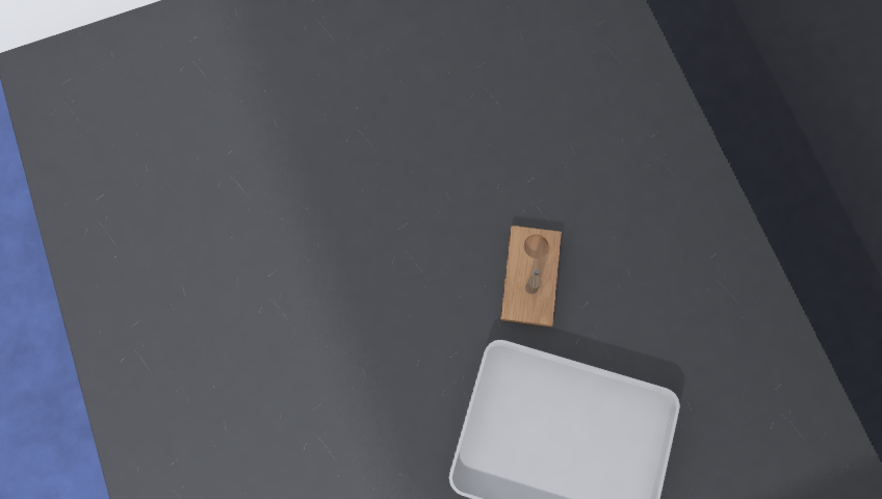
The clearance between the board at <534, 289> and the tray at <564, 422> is 2.7 cm.
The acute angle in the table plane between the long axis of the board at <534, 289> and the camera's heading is 8°.
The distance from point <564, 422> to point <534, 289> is 15.4 cm.
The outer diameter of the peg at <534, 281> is 1.5 cm.
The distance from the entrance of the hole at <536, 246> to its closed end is 0.9 cm.
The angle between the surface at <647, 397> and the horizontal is 0°.
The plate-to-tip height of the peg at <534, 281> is 3.6 cm.
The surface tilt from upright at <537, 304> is 90°.
